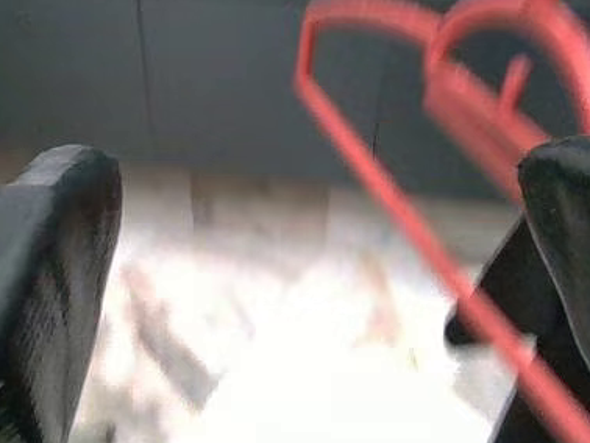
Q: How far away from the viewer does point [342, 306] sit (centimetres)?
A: 122.2
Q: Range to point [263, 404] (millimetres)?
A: 1029
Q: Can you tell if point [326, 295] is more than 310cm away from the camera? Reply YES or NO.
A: NO
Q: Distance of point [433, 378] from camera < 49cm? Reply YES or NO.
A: NO
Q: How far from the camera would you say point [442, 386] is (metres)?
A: 1.086
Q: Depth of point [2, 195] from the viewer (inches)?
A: 2.8
